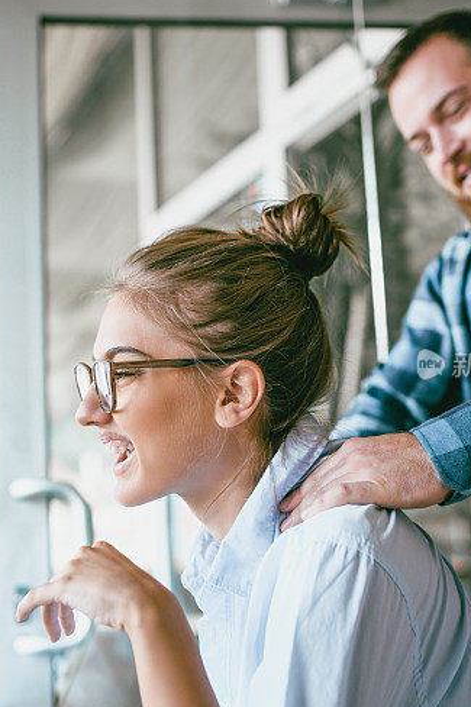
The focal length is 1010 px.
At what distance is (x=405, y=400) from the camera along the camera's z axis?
178cm

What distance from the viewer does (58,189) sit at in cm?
193

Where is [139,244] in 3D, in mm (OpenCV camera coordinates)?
(-188, -215, 1984)

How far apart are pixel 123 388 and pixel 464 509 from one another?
1.09m

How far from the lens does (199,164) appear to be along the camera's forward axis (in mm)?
2098

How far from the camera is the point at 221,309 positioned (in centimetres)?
117

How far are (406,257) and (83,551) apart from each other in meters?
1.20

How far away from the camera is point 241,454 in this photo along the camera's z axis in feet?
3.86

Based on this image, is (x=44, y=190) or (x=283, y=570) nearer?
(x=283, y=570)

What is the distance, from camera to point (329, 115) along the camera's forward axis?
2.13m

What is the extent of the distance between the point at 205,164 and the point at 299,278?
928 mm

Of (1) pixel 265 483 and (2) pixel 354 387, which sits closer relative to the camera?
(1) pixel 265 483

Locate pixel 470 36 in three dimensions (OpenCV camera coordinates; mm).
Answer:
(425, -573, 1816)

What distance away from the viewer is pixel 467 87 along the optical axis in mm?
1751

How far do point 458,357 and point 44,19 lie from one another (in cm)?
100

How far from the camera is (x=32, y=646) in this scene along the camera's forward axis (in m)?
1.70

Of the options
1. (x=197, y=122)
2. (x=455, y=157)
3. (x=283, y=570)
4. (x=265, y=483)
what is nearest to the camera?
(x=283, y=570)

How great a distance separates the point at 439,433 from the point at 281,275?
0.28 meters

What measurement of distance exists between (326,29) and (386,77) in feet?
0.96

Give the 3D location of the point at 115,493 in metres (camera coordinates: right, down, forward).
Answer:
(-0.14, 0.16, 1.18)

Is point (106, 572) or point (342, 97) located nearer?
point (106, 572)

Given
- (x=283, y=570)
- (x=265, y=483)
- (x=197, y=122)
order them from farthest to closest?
(x=197, y=122), (x=265, y=483), (x=283, y=570)

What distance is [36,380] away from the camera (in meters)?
1.80
